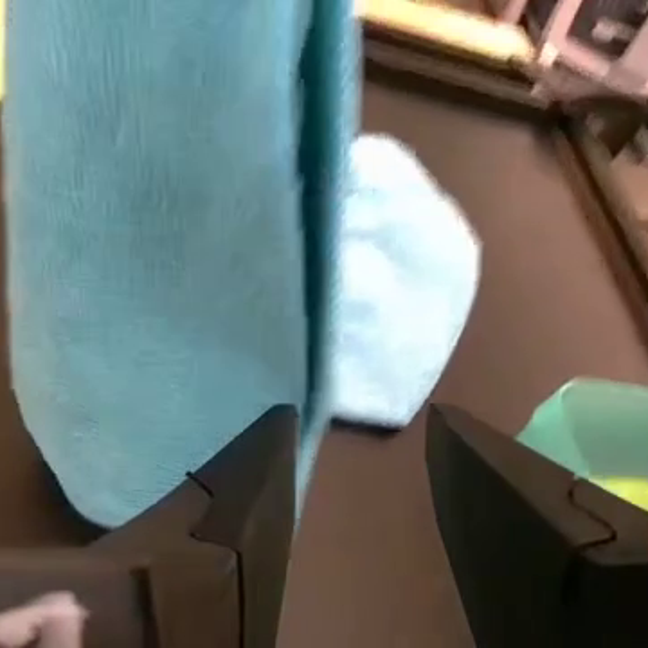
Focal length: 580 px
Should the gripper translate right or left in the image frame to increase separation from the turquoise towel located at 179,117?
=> right
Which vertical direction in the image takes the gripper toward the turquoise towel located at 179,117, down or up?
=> up
